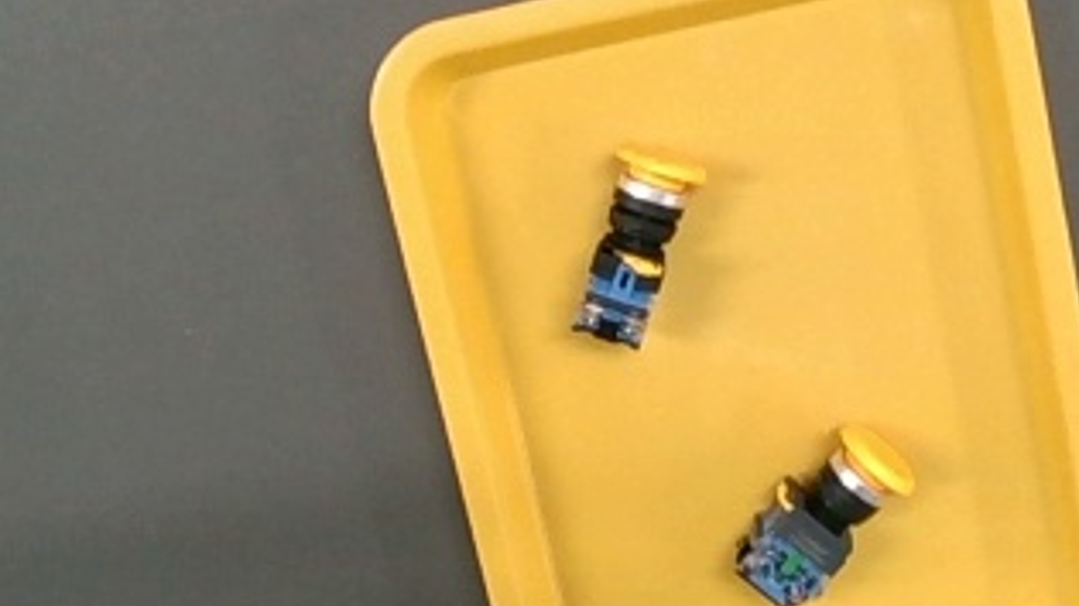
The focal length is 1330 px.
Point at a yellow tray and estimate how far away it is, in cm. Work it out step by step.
Location: (868, 261)
Opposite edges: (445, 421), (1075, 289)
Size in the image = √((1075 - 445)² + (421 - 289)²) = 644 px
True size ≈ 26.6 cm
Depth = focal length · true size / size in the image = 1330 · 26.6 / 644 = 54.9 cm
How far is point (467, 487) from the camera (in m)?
0.557
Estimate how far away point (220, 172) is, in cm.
57.3
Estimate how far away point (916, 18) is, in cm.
55.1
